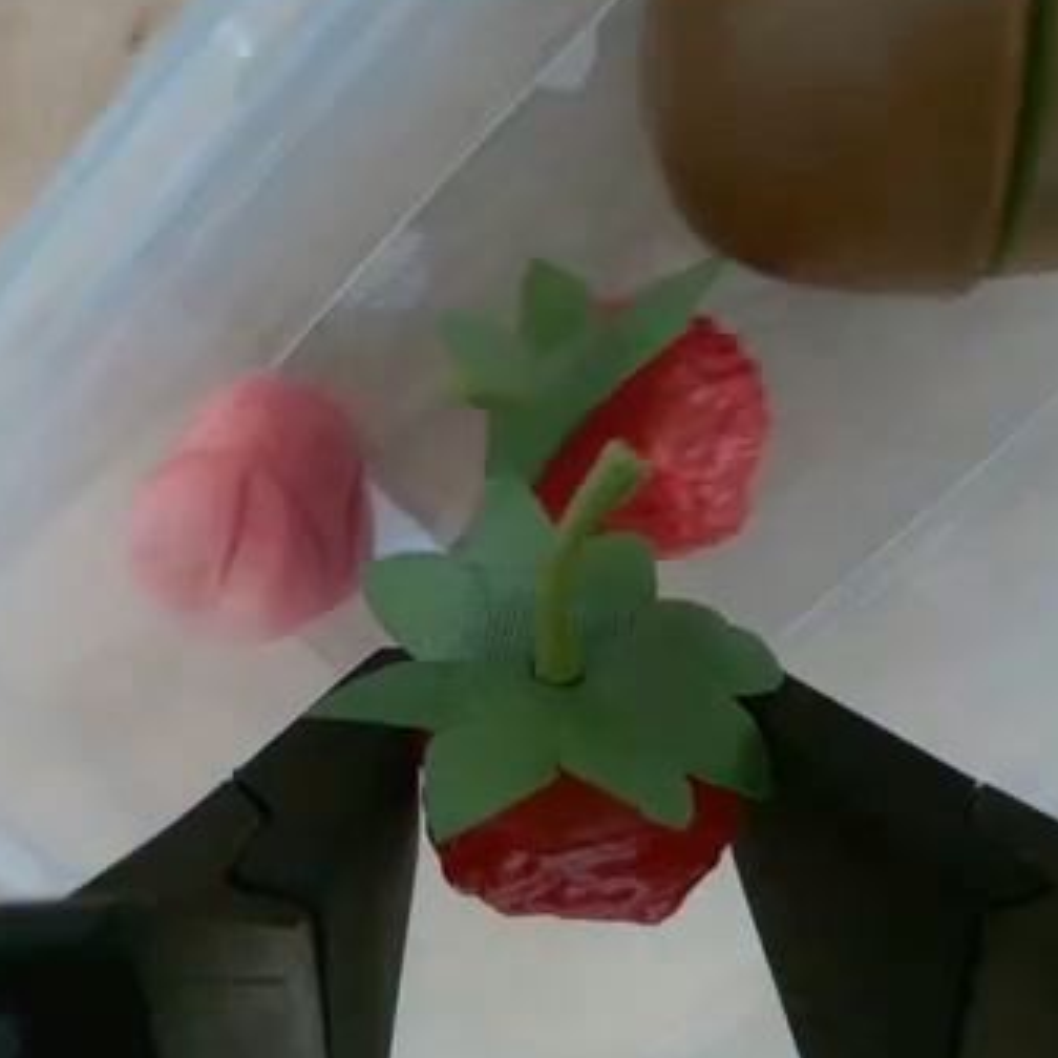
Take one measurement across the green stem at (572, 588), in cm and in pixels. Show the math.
Physical size ~ 2.4 cm
Endpoints: (542, 681), (619, 444)
Apparent size = sqrt((619 - 542)**2 + (681 - 444)**2) = 249 px
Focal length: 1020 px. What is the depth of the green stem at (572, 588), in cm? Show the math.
Distance = focal length * physical size / apparent size = 1020 * 2.4 / 249 = 9.8 cm
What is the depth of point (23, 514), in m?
0.139
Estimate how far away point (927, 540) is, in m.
0.145
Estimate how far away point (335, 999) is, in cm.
6.3
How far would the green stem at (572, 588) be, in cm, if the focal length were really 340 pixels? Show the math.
Distance = focal length * physical size / apparent size = 340 * 2.4 / 249 = 3.3 cm
